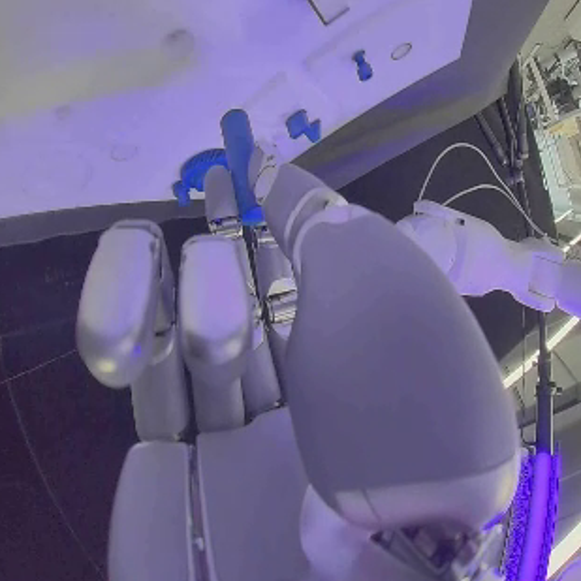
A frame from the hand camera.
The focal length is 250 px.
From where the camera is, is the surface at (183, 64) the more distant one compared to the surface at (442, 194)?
nope
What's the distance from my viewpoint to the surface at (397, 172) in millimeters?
638 mm
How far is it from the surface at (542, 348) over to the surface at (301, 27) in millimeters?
801 mm
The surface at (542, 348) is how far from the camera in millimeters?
461 mm
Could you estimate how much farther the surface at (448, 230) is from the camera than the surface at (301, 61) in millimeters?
158 mm
